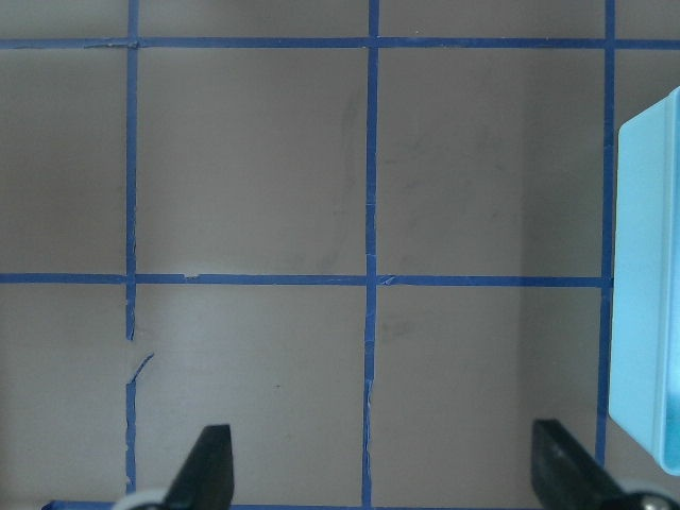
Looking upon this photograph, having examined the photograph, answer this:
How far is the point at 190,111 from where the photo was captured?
496 millimetres

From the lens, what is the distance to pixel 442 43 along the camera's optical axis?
0.492 metres

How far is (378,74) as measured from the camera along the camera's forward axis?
1.621 feet

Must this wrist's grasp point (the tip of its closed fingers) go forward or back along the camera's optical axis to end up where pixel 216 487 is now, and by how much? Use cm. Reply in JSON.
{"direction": "back", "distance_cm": 3.4}

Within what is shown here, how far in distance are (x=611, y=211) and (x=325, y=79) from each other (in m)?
0.319

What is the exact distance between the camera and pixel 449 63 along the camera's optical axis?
49.3cm

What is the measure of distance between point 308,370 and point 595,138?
37.4 centimetres

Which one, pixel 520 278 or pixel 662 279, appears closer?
pixel 662 279

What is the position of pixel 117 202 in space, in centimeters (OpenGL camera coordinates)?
(-23.3, 5.0, -49.9)

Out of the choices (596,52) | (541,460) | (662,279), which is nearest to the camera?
(541,460)

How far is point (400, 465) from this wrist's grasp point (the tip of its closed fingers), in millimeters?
386

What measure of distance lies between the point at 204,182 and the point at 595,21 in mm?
426

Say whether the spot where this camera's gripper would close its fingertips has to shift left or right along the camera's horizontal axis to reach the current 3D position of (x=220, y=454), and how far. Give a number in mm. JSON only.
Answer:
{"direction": "left", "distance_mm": 45}

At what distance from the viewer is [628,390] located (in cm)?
45.8

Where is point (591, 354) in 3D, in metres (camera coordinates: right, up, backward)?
(0.250, -0.105, -0.501)

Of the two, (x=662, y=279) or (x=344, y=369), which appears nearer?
(x=662, y=279)

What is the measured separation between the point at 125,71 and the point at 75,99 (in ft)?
0.191

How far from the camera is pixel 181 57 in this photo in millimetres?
494

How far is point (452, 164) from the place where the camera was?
1.630ft

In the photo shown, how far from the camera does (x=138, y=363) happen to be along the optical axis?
0.505 metres

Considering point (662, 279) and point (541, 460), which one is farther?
point (662, 279)

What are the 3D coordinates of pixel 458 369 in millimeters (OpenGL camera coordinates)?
(115, -121, -503)

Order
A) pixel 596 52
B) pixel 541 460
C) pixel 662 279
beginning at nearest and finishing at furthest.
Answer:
pixel 541 460
pixel 662 279
pixel 596 52

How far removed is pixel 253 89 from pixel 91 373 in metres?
0.335

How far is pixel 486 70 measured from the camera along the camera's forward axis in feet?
1.618

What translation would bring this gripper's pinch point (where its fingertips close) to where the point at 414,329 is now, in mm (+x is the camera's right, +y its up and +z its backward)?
(59, -20, -343)

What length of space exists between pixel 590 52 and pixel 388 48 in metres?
0.203
